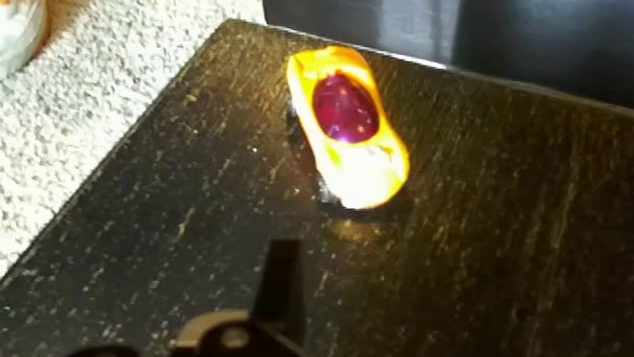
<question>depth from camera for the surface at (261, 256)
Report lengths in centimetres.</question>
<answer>23.4</answer>
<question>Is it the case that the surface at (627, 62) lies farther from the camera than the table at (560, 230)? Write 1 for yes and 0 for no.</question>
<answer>1</answer>
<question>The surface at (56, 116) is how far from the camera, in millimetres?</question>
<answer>882</answer>
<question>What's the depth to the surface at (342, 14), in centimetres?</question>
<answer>72.6</answer>
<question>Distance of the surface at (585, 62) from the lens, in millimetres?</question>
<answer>662</answer>
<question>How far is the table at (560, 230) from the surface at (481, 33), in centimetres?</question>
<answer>47.4</answer>
